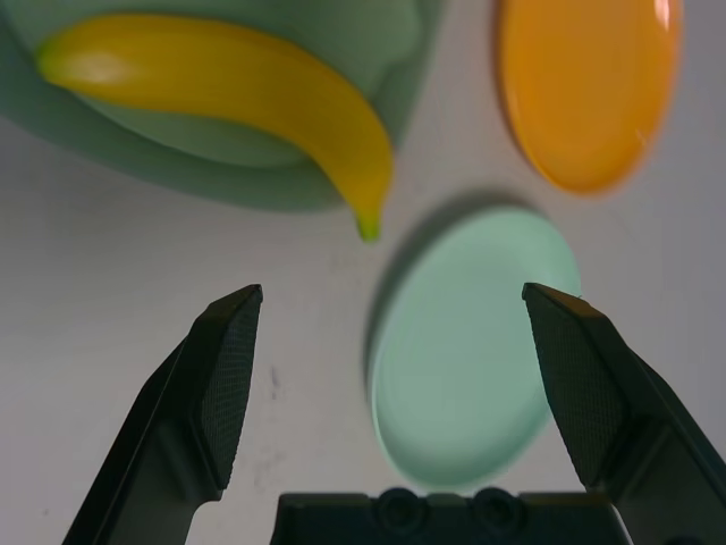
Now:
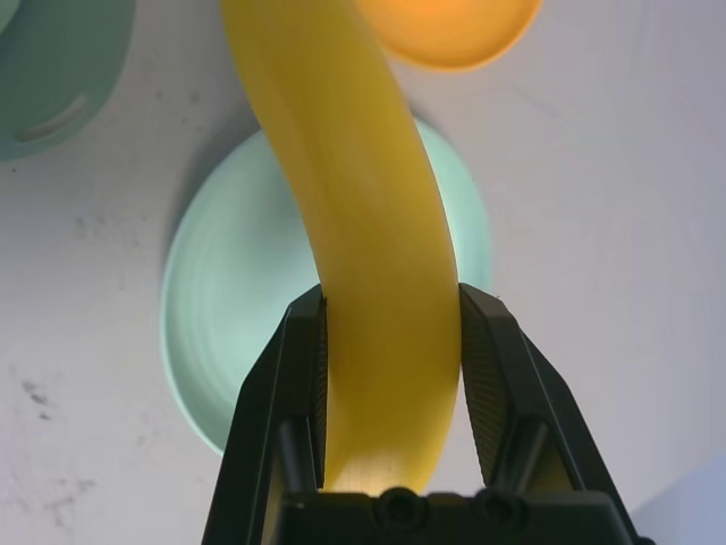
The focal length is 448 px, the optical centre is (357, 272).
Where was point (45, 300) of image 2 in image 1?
[306, 312]
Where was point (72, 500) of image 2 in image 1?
[268, 465]
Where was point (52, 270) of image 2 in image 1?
[317, 292]
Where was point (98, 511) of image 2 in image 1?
[278, 481]
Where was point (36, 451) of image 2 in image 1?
[261, 421]
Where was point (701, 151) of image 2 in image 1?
out of view
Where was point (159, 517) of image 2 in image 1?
hidden
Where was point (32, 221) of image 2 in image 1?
[319, 256]
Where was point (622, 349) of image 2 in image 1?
hidden
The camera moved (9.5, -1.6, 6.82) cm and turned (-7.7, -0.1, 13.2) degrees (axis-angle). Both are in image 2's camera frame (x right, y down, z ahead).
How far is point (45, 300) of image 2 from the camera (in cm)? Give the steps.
Same point in image 1: (306, 312)
Lens distortion: small
With the camera's turn undone = (306, 312) rotated by (7.7, 0.1, -13.2) degrees = (311, 263)
Parallax in x = 311 - 45 = 266 px
Pixels from centre = 311 - 357 = -46 px
Depth = (focal length * move right - pixels from centre * move ahead) / parallax = (448 * 9.5 - (-46) * 6.82) / 266 = (4256 - (-313.72)) / 266 = 4569.72 / 266 = 17.2 cm
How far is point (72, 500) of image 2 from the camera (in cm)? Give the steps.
Same point in image 1: (268, 465)
Lens distortion: small
With the camera's turn undone = (268, 465) rotated by (7.7, 0.1, -13.2) degrees = (311, 412)
Parallax in x = 311 - 72 = 239 px
Pixels from centre = 311 - 357 = -46 px
Depth = (focal length * move right - pixels from centre * move ahead) / parallax = (448 * 9.5 - (-46) * 6.82) / 239 = (4256 - (-313.72)) / 239 = 4569.72 / 239 = 19.1 cm
